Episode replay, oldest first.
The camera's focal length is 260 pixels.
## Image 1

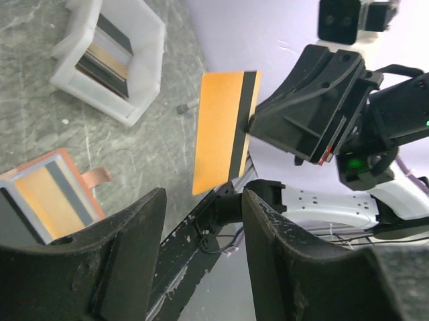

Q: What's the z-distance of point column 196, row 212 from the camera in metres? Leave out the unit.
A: 0.525
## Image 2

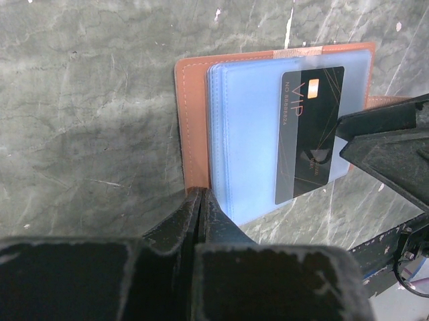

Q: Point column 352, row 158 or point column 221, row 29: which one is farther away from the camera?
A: point column 352, row 158
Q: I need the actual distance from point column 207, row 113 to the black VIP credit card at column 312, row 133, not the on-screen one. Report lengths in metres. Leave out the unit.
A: 0.076
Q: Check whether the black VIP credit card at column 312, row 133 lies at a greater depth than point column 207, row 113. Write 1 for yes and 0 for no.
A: 1
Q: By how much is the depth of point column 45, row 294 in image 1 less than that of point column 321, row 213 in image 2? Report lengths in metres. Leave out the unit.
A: 0.188
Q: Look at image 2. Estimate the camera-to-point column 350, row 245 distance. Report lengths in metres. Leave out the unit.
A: 0.291
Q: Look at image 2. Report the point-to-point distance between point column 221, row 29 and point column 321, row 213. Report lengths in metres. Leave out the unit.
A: 0.181
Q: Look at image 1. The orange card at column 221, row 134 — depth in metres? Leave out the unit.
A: 0.183
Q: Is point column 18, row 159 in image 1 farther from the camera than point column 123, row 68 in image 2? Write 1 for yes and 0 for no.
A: 1
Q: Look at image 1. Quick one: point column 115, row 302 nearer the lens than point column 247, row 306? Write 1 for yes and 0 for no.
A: 1
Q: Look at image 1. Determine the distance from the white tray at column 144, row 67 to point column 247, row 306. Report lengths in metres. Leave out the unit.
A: 0.572
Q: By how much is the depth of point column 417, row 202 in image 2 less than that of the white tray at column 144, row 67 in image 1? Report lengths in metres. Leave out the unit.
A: 0.263
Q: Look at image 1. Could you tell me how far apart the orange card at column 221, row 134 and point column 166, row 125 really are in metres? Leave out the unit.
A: 0.343
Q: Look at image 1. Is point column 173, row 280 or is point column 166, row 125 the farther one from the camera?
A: point column 166, row 125
